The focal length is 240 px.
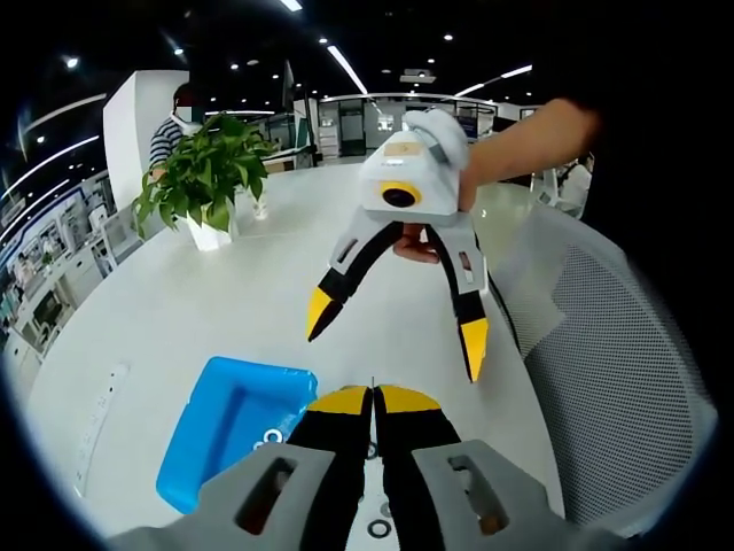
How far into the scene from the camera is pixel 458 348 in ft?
0.882

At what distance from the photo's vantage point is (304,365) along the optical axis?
26.0 centimetres

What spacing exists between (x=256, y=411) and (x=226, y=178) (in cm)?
47.6

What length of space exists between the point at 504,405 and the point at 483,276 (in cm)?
14.3

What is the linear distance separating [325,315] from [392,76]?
5963 mm

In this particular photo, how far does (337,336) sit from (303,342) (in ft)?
0.146

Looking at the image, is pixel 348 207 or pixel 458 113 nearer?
pixel 348 207

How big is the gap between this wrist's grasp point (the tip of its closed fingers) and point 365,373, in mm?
142

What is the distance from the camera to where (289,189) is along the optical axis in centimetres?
101.6

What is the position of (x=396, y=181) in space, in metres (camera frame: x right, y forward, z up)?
(0.016, 0.146, 0.060)

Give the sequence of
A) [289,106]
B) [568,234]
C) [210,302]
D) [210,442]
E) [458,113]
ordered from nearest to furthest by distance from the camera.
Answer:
1. [210,442]
2. [568,234]
3. [210,302]
4. [289,106]
5. [458,113]

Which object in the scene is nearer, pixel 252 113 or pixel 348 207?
pixel 348 207

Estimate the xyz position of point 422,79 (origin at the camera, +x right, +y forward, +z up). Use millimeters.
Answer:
(1176, 4139, 4520)

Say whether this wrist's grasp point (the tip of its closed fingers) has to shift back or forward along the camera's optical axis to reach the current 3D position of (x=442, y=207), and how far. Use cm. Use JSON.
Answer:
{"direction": "forward", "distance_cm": 4.5}

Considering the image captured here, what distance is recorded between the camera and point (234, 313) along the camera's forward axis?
336mm

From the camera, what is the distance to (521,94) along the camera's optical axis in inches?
148.45

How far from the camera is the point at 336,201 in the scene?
2.571ft

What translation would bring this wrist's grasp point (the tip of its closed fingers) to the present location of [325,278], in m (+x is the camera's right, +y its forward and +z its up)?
(-0.046, 0.102, 0.057)

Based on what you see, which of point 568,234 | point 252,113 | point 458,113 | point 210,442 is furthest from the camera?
point 458,113

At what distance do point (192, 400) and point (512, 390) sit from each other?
0.324 metres

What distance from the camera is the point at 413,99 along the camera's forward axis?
4.741m

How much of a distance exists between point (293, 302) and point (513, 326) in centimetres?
33.2

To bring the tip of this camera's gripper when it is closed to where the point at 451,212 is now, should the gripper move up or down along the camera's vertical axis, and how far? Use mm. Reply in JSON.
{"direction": "up", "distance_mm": 104}

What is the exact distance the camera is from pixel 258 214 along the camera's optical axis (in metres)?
0.680

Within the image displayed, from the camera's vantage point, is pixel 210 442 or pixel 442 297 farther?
pixel 442 297

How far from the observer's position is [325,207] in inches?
28.97

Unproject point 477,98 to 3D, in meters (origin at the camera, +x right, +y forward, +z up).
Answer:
(2.668, 4.444, 4.474)
